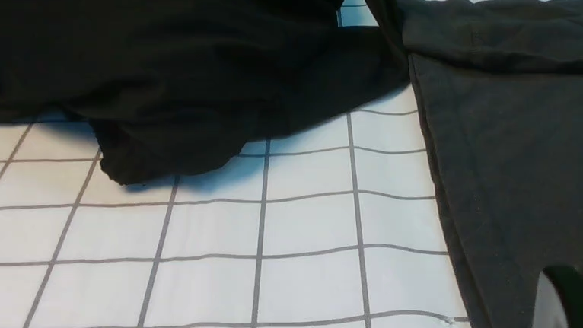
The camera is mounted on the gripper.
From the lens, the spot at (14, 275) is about 32.4 cm away.
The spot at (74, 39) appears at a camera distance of 35.4 cm.
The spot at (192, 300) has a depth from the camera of 30.6 cm.
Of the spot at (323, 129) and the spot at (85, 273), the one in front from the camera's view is the spot at (85, 273).
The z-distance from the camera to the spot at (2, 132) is 41.7 cm.
